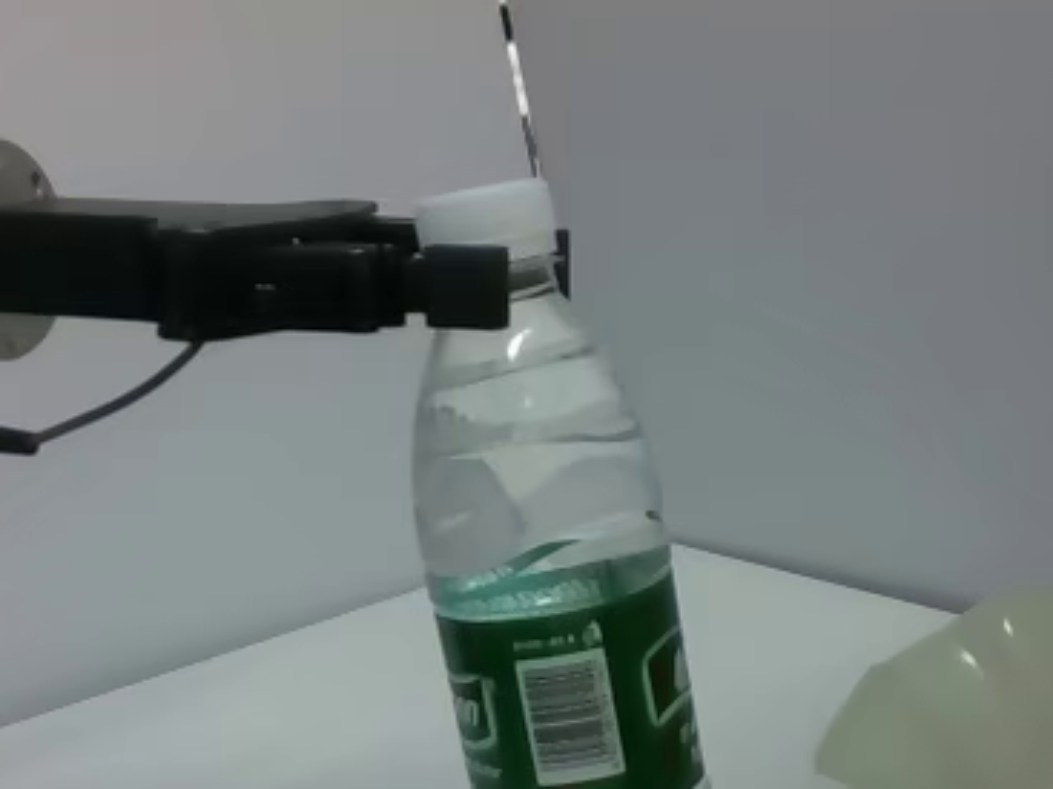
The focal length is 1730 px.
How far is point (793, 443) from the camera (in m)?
0.801
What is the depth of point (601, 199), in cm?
88.1
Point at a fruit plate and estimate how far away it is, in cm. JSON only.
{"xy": [979, 735], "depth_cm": 51.8}
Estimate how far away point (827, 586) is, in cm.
79.5
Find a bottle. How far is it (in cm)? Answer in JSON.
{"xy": [540, 529], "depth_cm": 42.1}
